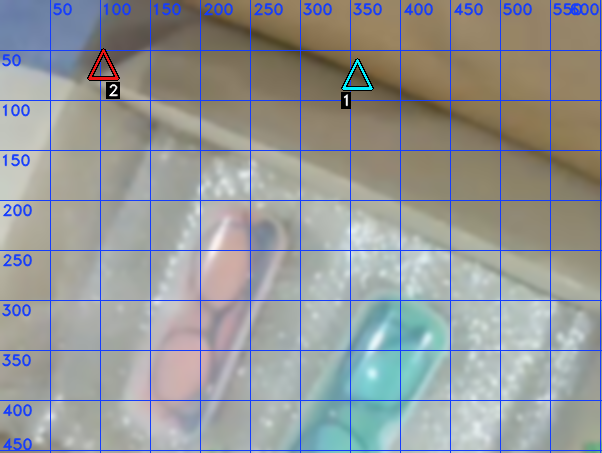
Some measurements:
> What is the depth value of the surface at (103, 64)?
~51.2 cm
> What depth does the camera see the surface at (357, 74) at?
~45.1 cm
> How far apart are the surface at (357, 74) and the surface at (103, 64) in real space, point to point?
~19.7 cm
